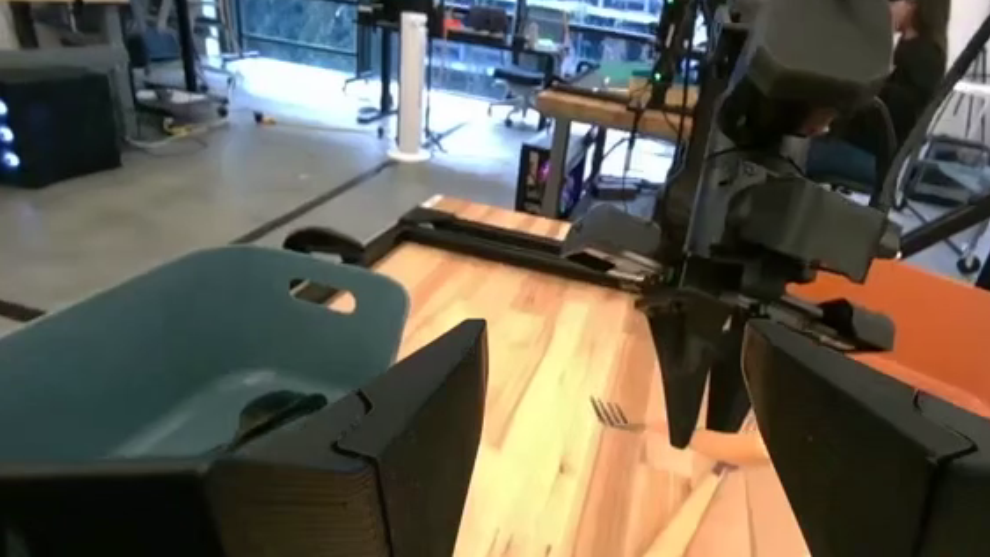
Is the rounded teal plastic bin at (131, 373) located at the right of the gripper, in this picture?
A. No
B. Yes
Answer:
A
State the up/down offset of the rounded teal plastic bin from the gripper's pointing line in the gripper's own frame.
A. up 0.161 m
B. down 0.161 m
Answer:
B
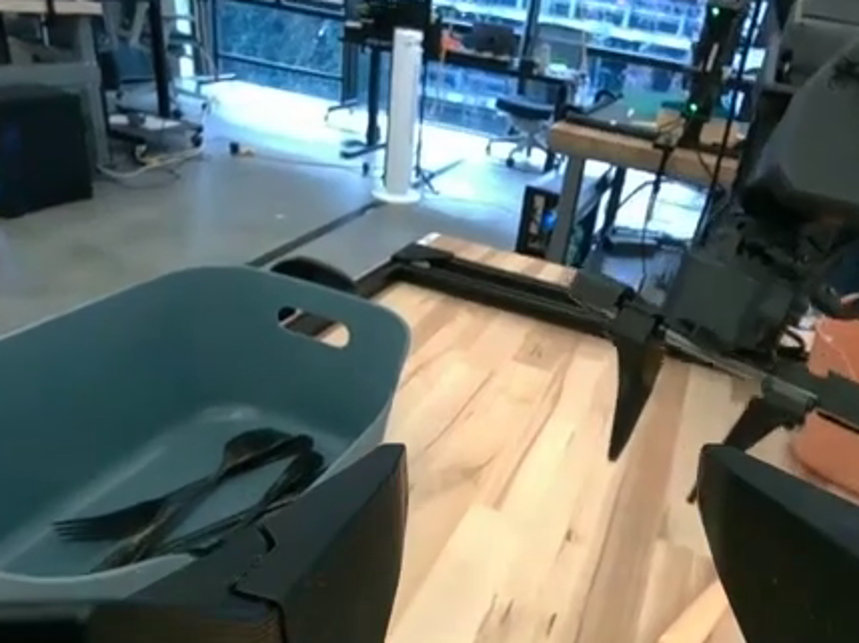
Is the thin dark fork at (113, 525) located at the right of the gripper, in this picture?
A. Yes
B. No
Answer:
B
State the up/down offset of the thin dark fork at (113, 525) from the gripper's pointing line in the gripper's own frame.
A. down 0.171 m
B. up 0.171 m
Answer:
A
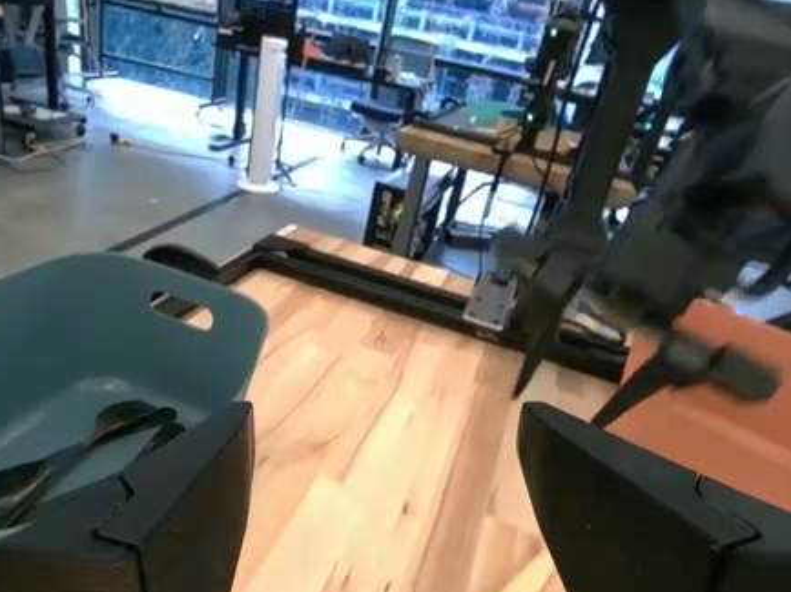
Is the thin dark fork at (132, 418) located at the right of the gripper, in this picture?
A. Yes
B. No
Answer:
B
